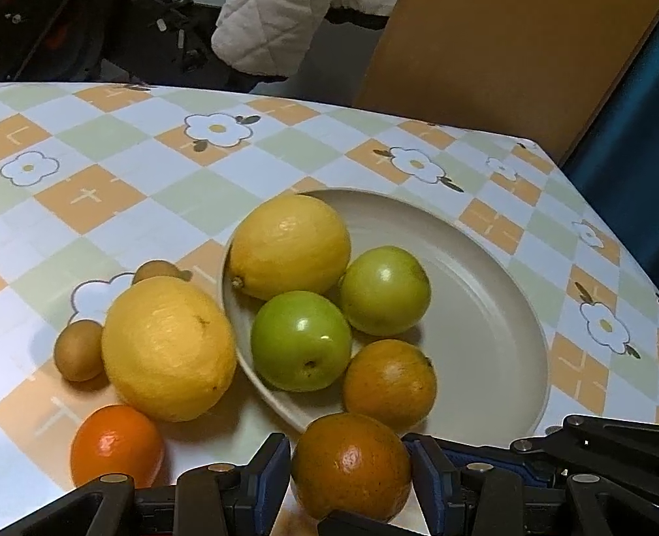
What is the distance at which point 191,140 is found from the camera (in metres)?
0.364

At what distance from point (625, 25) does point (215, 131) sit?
1.762ft

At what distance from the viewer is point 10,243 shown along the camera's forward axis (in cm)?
24.1

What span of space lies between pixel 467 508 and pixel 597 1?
0.650 m

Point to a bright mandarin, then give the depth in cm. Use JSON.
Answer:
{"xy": [117, 445], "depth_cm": 15.9}

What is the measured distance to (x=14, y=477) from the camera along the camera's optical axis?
15.9cm

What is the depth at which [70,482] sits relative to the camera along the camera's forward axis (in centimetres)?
16.8

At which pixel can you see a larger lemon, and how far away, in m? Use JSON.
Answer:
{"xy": [169, 347], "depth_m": 0.170}

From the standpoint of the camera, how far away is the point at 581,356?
32.5 cm

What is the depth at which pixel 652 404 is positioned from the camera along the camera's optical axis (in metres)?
0.316

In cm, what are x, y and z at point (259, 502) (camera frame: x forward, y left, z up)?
(9.9, 1.6, -5.2)

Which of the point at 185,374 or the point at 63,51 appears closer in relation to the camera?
the point at 185,374

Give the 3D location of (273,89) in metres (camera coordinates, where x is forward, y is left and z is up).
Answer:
(1.253, 0.150, 0.484)

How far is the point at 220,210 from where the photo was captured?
12.37 inches

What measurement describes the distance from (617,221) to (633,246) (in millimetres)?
42

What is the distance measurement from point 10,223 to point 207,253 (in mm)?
128

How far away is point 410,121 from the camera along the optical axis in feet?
1.694

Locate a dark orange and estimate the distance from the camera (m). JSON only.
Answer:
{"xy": [351, 468], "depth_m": 0.138}

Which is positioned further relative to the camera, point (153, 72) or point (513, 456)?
point (153, 72)

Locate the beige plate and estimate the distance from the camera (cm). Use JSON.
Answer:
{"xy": [491, 295], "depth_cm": 31.4}

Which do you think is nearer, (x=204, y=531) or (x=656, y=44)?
(x=204, y=531)
